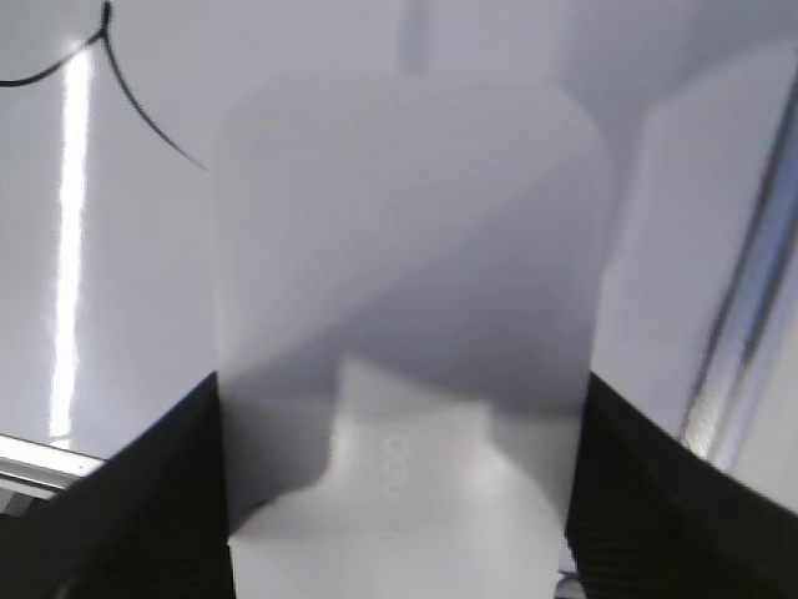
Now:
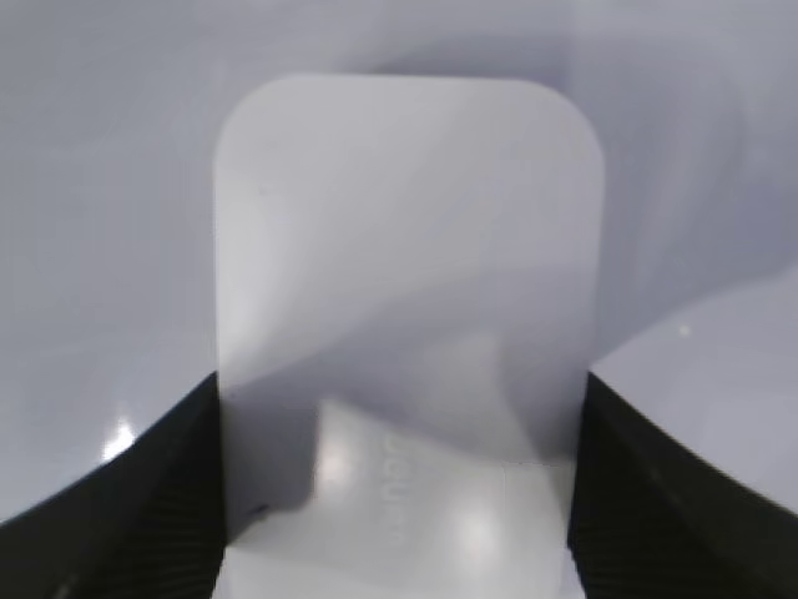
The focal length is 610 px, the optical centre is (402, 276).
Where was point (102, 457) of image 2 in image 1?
[60, 98]
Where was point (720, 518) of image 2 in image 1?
on the gripper
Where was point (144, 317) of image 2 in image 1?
out of view
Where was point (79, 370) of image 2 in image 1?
[31, 35]
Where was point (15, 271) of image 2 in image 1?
out of view
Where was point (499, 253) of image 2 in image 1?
out of view
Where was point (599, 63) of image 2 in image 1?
out of view
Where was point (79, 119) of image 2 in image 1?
out of view
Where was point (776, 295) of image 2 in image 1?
out of view
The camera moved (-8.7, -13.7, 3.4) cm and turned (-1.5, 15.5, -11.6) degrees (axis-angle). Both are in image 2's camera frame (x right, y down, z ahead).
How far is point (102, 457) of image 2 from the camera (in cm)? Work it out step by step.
In image 1: (60, 98)
Lens distortion: small
Corrected for the turn = (60, 98) rotated by (1.5, -15.5, 11.6) degrees = (-147, -60)
Parallax in y = -60 − 457 = -517 px
Pixels from centre = -60 − 276 = -336 px
Depth = (focal length × move down − pixels from centre × move ahead) / parallax = (610 × (-13.7) − (-336) × 3.4) / (-517) = (-8357 − (-1142.4)) / (-517) = -7214.6 / (-517) = 14.0 cm
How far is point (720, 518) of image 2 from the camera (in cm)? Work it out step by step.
In image 1: it moves with the camera, so can't triangulate
Estimated depth ≈ 7.0 cm
